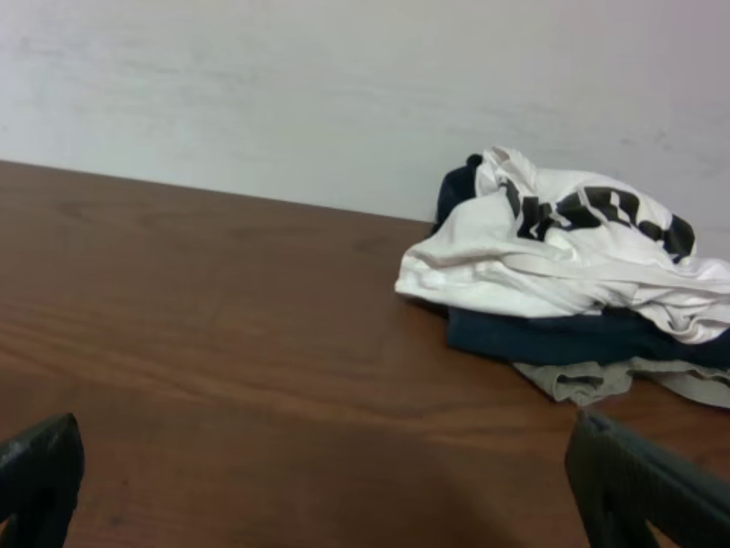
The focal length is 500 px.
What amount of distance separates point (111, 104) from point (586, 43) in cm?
53.6

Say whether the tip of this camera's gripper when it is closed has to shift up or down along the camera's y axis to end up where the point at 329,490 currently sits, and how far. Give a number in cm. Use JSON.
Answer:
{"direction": "down", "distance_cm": 8.9}

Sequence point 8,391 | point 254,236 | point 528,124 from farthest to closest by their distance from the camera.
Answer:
point 528,124 → point 254,236 → point 8,391

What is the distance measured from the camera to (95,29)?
527mm

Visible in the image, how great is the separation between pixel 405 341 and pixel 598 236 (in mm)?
174

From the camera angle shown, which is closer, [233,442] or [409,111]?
[233,442]

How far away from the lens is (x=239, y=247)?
1.652 feet

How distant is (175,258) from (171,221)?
0.272 ft

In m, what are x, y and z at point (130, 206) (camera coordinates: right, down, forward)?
(-0.272, -0.078, 0.548)

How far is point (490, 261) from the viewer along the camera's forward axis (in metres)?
0.403

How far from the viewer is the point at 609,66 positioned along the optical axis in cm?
53.8

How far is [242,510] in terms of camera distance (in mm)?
260

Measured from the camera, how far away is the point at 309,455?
0.977ft

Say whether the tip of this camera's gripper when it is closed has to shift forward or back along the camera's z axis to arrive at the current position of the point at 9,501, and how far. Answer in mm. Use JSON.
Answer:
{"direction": "back", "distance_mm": 24}

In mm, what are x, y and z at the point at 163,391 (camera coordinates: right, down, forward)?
(-135, 79, 320)

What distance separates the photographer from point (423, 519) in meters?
0.275

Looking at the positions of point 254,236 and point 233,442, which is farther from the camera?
point 254,236

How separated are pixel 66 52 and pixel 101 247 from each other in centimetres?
26.0

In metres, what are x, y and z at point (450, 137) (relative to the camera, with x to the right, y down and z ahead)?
(0.098, -0.157, 0.580)

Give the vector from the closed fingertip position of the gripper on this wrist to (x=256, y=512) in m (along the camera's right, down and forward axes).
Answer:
(-0.050, 0.094, 0.166)

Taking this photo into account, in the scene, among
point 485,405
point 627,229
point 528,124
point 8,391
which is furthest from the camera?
point 528,124

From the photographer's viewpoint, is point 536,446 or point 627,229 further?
point 627,229

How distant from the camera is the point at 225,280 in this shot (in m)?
0.446

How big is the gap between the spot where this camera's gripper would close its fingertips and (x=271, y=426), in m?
0.232

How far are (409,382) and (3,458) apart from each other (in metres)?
0.317

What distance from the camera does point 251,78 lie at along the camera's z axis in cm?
55.1

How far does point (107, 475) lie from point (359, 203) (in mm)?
435
